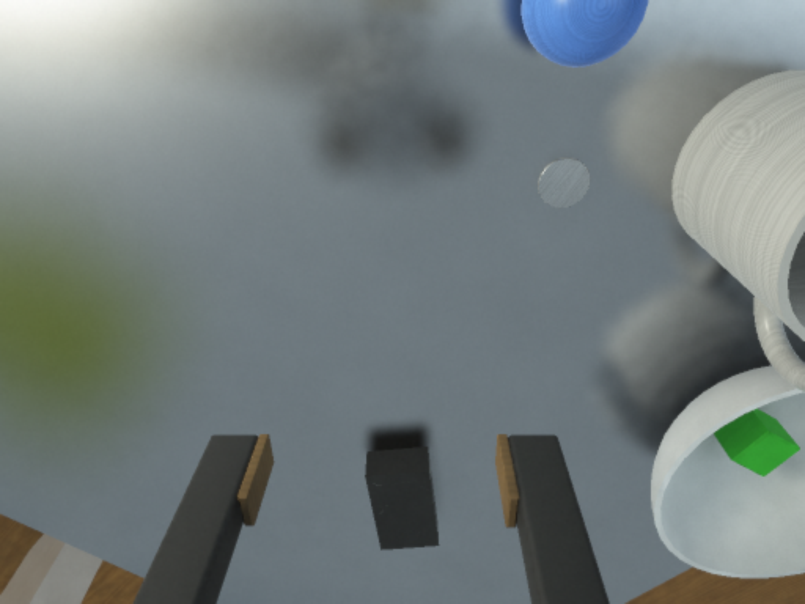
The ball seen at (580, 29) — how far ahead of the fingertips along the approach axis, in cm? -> Close to 8.6 cm.
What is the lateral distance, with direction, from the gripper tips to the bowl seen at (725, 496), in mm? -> Something like 185 mm right.
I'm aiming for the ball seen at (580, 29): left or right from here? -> Right, as far as I can tell.
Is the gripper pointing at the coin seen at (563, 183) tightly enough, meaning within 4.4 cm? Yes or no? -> no
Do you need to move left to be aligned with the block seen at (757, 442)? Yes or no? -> no
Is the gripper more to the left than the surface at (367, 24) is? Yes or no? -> no
